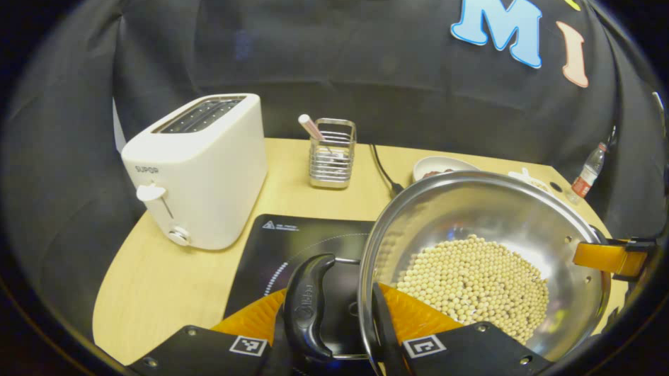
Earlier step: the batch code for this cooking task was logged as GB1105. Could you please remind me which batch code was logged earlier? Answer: GB1105
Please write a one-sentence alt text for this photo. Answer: A wrist-camera view of a tilted steel pot of small beige pieces over a black cooktop, with a white toaster and a wire basket on the table.
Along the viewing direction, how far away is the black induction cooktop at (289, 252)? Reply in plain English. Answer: The black induction cooktop at (289, 252) lies at roughly 23.5 centimetres from the camera.
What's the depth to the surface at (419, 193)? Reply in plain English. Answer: The camera's distance to the surface at (419, 193) comes out to 19.3 centimetres.
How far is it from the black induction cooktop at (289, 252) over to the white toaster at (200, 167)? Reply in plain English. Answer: Going straight from the black induction cooktop at (289, 252) to the white toaster at (200, 167) covers 13.7 centimetres.
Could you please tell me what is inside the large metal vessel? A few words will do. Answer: Many small, round, pale beige pieces
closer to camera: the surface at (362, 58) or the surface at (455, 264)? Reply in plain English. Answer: Of the two, the surface at (362, 58) and the surface at (455, 264), the one nearest the camera is the surface at (455, 264).
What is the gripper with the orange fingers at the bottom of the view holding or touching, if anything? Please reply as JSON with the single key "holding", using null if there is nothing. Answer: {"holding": "black pot handle"}
